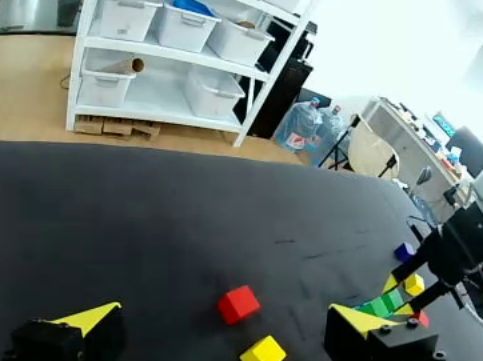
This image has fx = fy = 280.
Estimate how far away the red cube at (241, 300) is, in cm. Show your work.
True span: about 4.0 cm
Opposite edges: (221, 313), (253, 294)
Span in pixels = sqrt((253 - 221)^2 + (313 - 294)^2) = 37 px
Depth = focal length * true span / span in pixels = 280 * 4.0 / 37 = 30.3 cm
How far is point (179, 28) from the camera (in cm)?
115.6
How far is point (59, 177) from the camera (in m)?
0.319
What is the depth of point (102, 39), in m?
1.056
